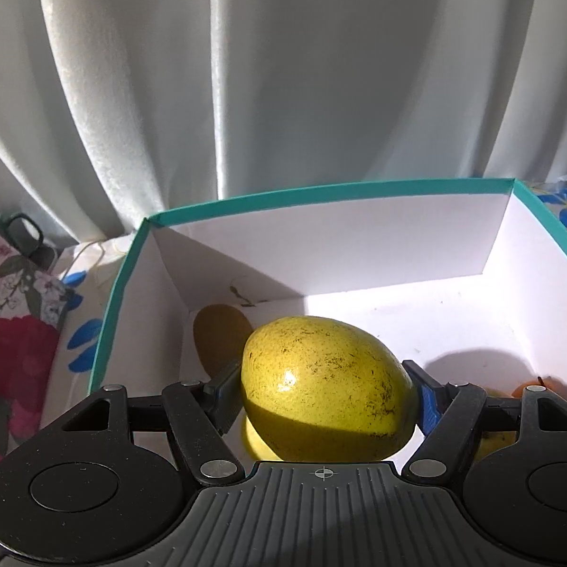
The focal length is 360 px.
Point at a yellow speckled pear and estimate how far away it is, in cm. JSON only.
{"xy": [327, 387], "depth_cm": 10.0}
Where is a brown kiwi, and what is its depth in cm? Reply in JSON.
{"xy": [220, 335], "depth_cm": 24.7}
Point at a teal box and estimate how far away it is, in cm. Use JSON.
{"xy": [336, 192], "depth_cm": 23.9}
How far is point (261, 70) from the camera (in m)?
0.271
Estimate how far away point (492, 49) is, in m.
0.293
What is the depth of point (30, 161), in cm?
26.6
